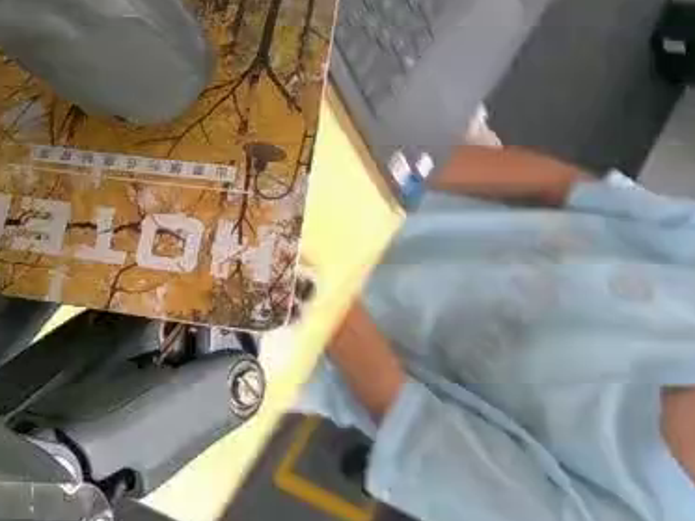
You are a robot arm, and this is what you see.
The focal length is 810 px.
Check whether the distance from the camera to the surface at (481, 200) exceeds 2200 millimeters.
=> Nope.
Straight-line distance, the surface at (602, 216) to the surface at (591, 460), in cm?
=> 27.7 centimeters.
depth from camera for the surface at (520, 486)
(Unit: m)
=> 0.840 meters.
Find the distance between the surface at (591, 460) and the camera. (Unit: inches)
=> 33.0 inches.
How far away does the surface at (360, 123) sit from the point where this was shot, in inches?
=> 22.5 inches.
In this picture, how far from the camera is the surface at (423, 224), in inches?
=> 38.5 inches.
